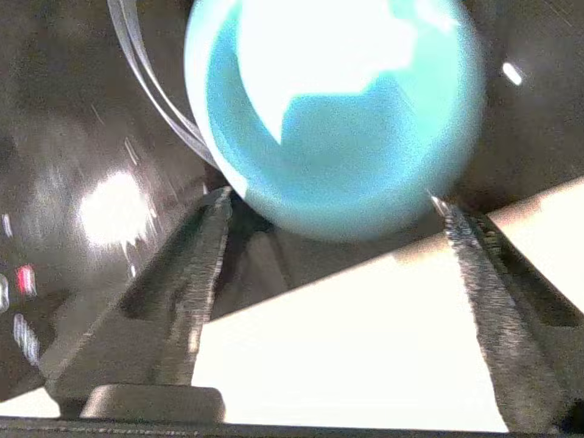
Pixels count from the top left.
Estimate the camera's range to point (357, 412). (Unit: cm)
29.4cm.
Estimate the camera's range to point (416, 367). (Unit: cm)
29.1cm.
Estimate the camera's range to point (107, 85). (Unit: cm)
22.4cm.
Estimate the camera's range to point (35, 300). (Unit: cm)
24.3cm.
